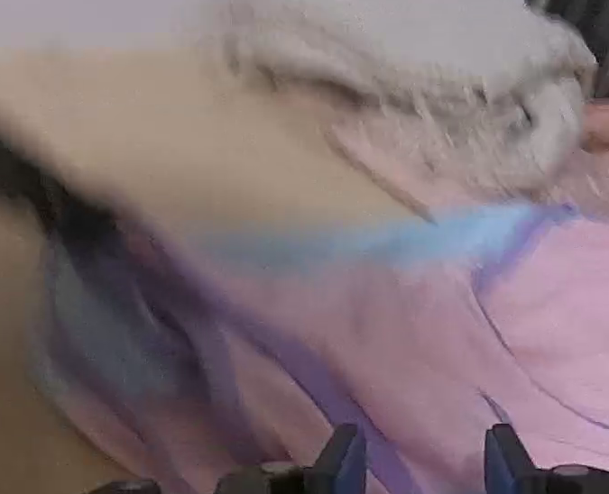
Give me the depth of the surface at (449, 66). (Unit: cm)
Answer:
49.8cm.
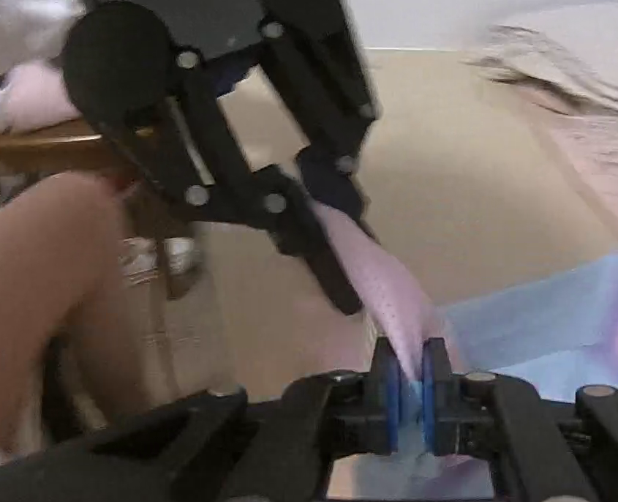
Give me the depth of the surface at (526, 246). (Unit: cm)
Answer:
36.4cm.
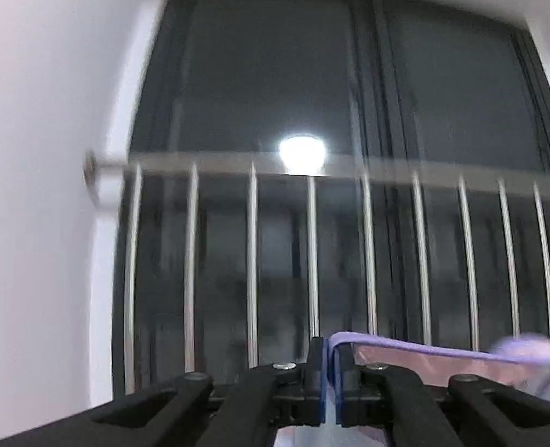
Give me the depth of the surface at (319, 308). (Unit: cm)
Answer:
86.6cm.
